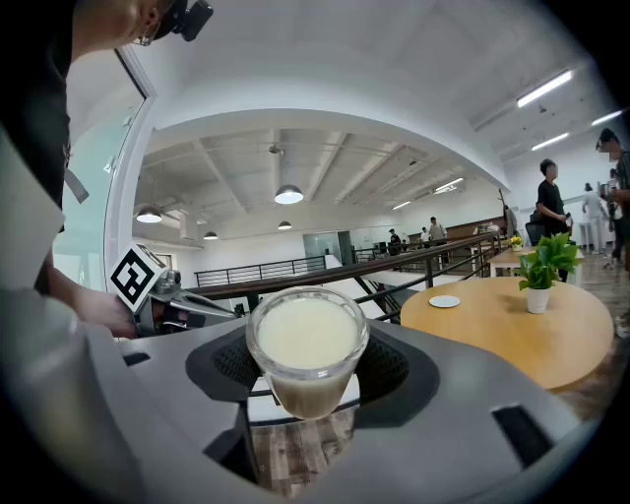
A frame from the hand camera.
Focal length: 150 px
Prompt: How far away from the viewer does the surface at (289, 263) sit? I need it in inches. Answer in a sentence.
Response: The z-distance from the camera to the surface at (289, 263) is 261.4 in.

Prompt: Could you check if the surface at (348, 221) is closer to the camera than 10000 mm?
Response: Yes

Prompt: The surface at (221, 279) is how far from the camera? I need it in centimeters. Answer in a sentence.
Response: In this image, the depth of the surface at (221, 279) is roughly 600.1 cm.

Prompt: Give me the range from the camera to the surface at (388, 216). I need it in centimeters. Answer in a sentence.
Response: The camera sees the surface at (388, 216) at a depth of 715.8 cm.

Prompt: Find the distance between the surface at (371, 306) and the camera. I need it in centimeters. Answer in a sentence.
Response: Looking through the camera, the surface at (371, 306) is about 347.9 cm away.

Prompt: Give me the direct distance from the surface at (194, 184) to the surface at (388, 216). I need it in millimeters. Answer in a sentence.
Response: The vector from the surface at (194, 184) to the surface at (388, 216) has a length of 8139 mm.

